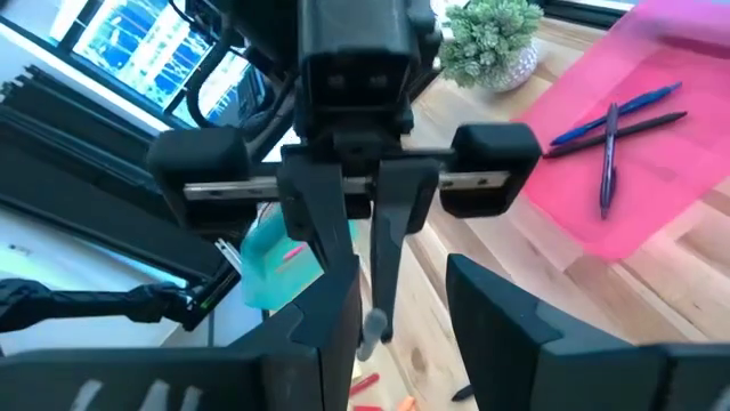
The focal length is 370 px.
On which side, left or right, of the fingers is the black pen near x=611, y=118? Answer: Right.
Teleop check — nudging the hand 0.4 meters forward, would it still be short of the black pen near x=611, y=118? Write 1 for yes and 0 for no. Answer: 0
